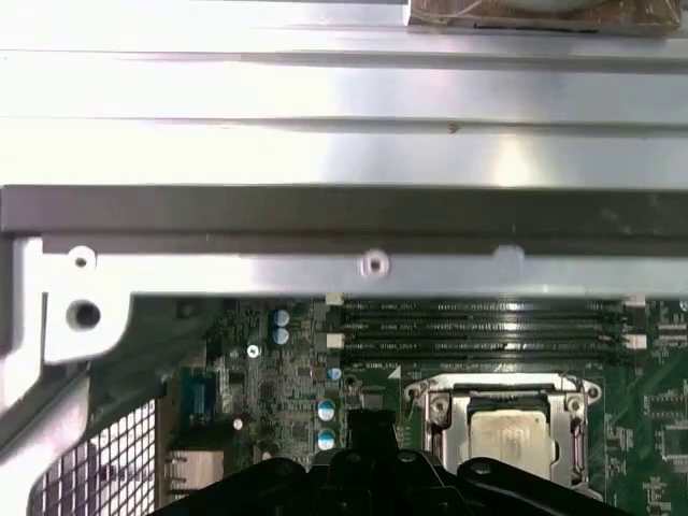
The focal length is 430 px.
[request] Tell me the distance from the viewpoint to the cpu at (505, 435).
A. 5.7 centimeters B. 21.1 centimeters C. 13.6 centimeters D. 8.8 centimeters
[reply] B.
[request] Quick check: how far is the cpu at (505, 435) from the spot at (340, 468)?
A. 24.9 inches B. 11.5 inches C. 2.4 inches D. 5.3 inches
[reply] D.
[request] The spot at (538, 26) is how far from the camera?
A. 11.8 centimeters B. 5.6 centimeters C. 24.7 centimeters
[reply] C.
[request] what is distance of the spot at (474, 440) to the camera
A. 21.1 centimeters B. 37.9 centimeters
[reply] A.
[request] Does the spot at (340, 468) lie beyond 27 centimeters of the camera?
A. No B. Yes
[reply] A.
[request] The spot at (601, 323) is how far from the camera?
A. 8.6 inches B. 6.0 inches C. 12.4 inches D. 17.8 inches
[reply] A.
